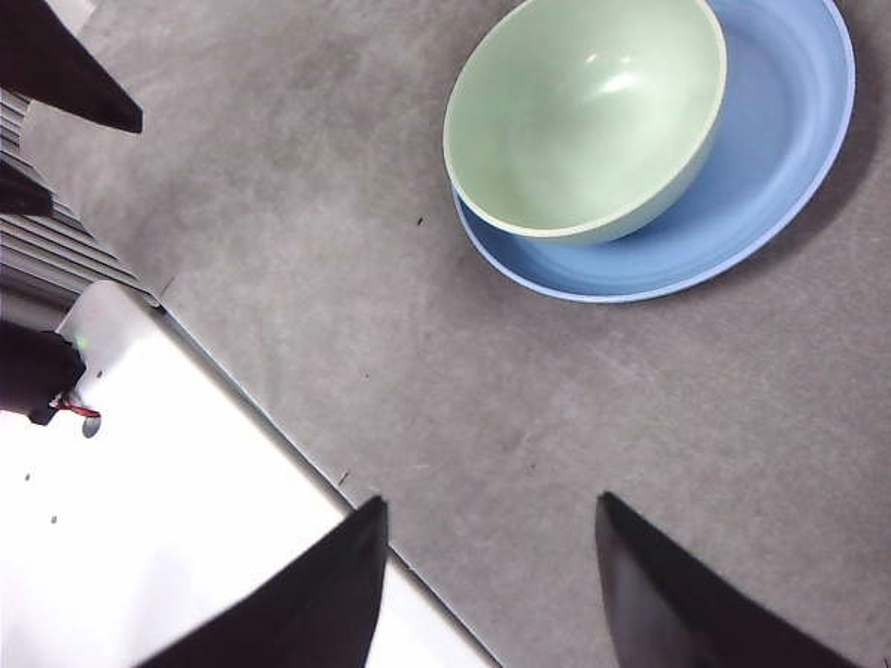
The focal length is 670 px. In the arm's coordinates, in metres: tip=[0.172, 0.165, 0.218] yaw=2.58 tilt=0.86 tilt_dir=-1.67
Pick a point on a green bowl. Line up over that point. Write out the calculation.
Green bowl: pixel (581, 120)
Where the gripper would land: (701, 578)
Offset right in the picture ≈ -0.035 m
Offset up in the picture ≈ 0.240 m
Picture right, in the arm's axes = (cos(yaw), sin(yaw)) = (cos(2.58), sin(2.58)) = (-0.846, 0.533)
Picture up, in the arm's axes = (-sin(yaw), cos(yaw)) = (-0.533, -0.846)
Move = offset right × picture right + offset up × picture up = -0.035 × (-0.846, 0.533) + 0.240 × (-0.533, -0.846) = (-0.098, -0.222) m
Target = tip + move = (0.172, 0.165) + (-0.098, -0.222) = (0.074, -0.057) m
Distance to move = √((-0.098)² + (-0.222)²) = 0.243 m
Lined up before moving (within 0.02 m)? 0.243 ≥ 0.02, so no
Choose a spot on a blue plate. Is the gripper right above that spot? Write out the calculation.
Blue plate: pixel (790, 96)
Where the gripper would land: (701, 578)
Offset right in the picture ≈ 0.068 m
Offset up in the picture ≈ 0.219 m
Picture right, in the arm's axes = (cos(yaw), sin(yaw)) = (cos(2.58), sin(2.58)) = (-0.846, 0.533)
Picture up, in the arm's axes = (-sin(yaw), cos(yaw)) = (-0.533, -0.846)
Move = offset right × picture right + offset up × picture up = 0.068 × (-0.846, 0.533) + 0.219 × (-0.533, -0.846) = (-0.174, -0.149) m
Target = tip + move = (0.172, 0.165) + (-0.174, -0.149) = (-0.002, 0.016) m
Distance to move = √((-0.174)² + (-0.149)²) = 0.229 m
Lined up (within 0.02 m)? 0.229 ≥ 0.02, so no
